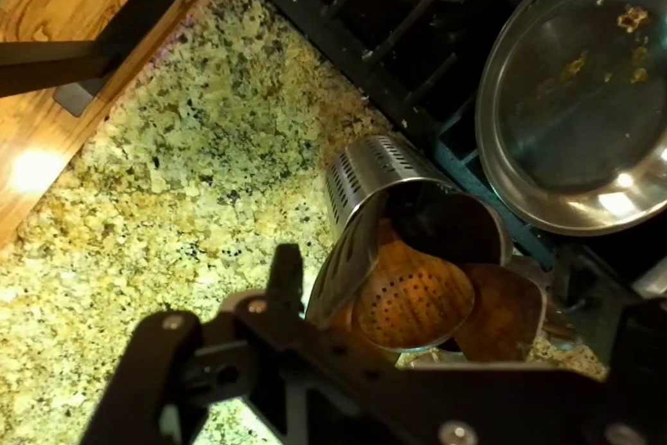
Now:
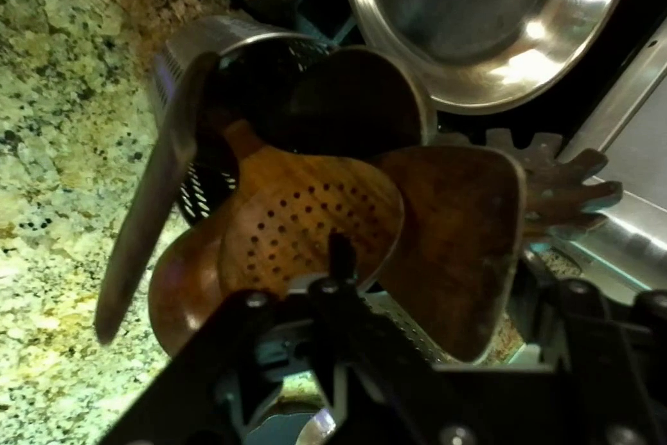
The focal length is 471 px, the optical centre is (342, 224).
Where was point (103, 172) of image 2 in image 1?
[281, 226]
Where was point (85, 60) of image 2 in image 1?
[291, 153]
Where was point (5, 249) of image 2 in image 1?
[209, 265]
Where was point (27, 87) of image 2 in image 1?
[252, 165]
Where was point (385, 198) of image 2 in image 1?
[464, 293]
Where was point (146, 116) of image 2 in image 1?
[319, 193]
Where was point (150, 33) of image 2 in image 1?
[335, 140]
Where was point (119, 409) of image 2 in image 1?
hidden
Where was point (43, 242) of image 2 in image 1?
[232, 265]
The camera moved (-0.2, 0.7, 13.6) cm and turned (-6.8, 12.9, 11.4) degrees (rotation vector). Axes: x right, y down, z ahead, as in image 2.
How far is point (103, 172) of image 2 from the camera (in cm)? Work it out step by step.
Match in image 1: (281, 226)
Lens distortion: small
Without the rotation = (281, 226) rotated by (6.8, -12.9, -11.4) degrees = (164, 192)
Shift in x = 164 - 103 = 61 px
Pixels from centre = 164 - 342 = -178 px
Depth = (focal length × move right - pixels from centre × move ahead) / shift = (471 × (-0.2) - (-178) × 13.6) / 61 = (-94.2 - (-2420.8)) / 61 = 2326.6 / 61 = 38.1 cm
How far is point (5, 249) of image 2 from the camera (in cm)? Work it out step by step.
Match in image 1: (209, 265)
Lens distortion: small
Without the rotation = (209, 265) rotated by (6.8, -12.9, -11.4) degrees = (93, 249)
Shift in x = 93 - 5 = 88 px
Pixels from centre = 93 - 342 = -249 px
Depth = (focal length × move right - pixels from centre × move ahead) / shift = (471 × (-0.2) - (-249) × 13.6) / 88 = (-94.2 - (-3386.4)) / 88 = 3292.2 / 88 = 37.4 cm
